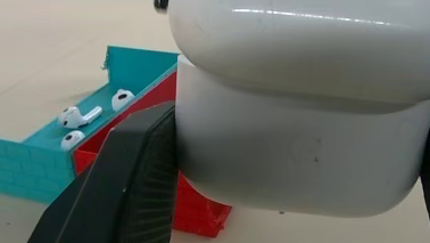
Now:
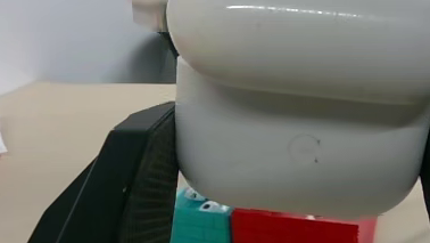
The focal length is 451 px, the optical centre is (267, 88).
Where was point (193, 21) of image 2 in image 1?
moved
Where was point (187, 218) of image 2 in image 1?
[30, 155]
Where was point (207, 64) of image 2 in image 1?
moved
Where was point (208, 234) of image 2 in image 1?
[51, 173]
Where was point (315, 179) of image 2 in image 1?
moved
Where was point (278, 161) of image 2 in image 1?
moved
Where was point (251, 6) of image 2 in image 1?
moved
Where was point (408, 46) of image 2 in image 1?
moved
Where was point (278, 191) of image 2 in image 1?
moved
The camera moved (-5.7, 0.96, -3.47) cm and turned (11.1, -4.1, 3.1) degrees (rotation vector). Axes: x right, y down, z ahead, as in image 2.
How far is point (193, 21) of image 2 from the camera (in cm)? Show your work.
Same point in image 1: it moved, so can't triangulate
Depth ≈ 7.4 cm
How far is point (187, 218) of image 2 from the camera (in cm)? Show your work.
Same point in image 1: (30, 155)
Lens distortion: small
Corrected for the turn = (30, 155) rotated by (-11.1, 4.1, -3.1) degrees = (65, 256)
Shift in x = 65 − 187 = -122 px
Pixels from centre = 65 − 267 = -202 px
Depth = (focal length × move right − pixels from centre × move ahead) / shift = (451 × (-5.7) − (-202) × (-3.47)) / (-122) = (-2570.7 − 700.94) / (-122) = -3271.64 / (-122) = 26.8 cm
